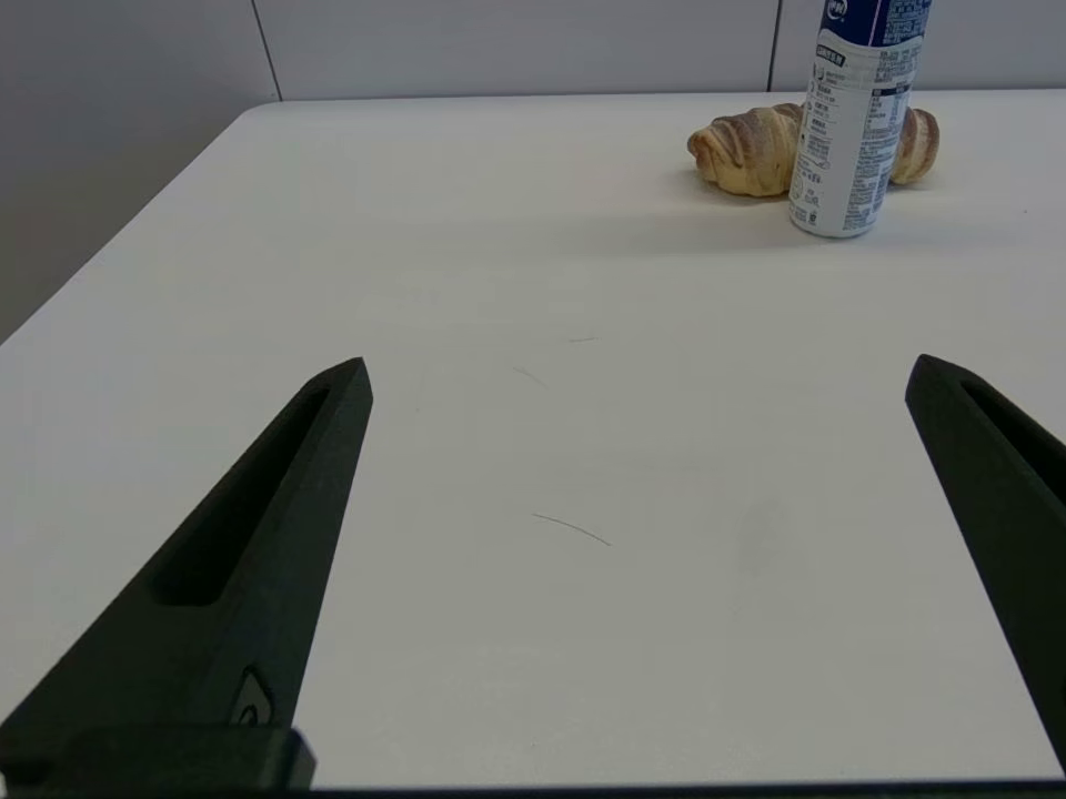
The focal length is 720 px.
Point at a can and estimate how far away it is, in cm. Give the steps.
Position in the image: (847, 190)
Opposite edges: (804, 104), (902, 123)
Apparent size = √((902 - 804)² + (123 - 104)²) = 100 px
Real size ≈ 4.9 cm
Depth = focal length × real size / apparent size = 720 × 4.9 / 100 = 35.3 cm
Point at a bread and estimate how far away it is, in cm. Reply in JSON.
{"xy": [744, 145], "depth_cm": 41.1}
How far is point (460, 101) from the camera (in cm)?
58.1
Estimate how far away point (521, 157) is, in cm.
49.0
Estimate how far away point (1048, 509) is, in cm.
8.2
